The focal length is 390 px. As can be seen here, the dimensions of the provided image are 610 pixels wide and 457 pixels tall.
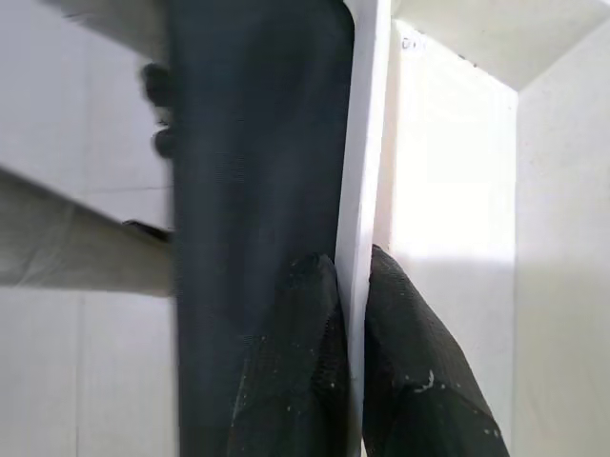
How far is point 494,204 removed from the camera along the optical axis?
15.5 cm

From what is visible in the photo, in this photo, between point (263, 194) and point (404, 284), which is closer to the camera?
point (404, 284)

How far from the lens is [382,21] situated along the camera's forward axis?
0.08 meters

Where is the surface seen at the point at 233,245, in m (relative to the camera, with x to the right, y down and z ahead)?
(-0.021, 0.006, 0.111)

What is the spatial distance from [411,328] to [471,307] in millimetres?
95

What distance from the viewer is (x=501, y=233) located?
156 mm

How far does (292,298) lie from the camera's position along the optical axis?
72 millimetres

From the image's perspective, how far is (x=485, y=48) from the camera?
150 mm

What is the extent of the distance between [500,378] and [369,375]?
0.358 ft

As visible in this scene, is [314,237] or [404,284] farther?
[314,237]

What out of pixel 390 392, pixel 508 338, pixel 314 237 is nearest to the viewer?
pixel 390 392

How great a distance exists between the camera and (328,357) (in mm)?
62

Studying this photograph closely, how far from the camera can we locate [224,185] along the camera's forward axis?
11.0 centimetres

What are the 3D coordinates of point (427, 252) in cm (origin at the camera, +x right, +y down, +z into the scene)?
(4.3, 1.0, 13.6)

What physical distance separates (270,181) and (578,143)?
4.33 inches

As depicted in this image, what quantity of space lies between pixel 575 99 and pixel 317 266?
0.12 metres

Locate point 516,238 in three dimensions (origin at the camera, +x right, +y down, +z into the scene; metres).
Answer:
(0.087, 0.006, 0.158)

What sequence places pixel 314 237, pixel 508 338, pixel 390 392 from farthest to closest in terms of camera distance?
pixel 508 338 → pixel 314 237 → pixel 390 392

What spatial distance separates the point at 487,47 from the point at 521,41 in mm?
12

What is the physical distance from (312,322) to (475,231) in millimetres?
108

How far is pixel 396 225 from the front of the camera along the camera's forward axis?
13.0cm

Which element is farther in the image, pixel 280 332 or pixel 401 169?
pixel 401 169

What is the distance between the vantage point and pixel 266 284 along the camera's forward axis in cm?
10.7
